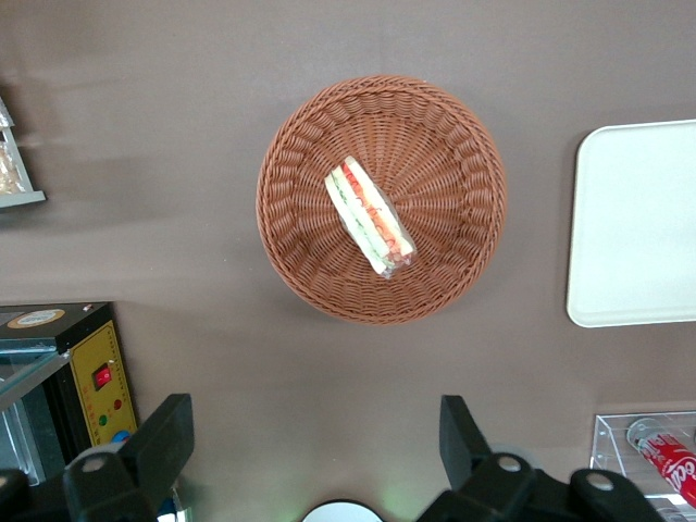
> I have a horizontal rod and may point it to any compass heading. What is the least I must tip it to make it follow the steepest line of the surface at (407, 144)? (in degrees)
5 deg
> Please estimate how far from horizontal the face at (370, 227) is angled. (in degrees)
43 deg
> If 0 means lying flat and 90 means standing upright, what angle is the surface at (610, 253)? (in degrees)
0 deg
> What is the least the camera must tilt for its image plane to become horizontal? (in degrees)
16 deg
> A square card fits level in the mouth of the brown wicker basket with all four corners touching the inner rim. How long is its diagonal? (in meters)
0.27 meters
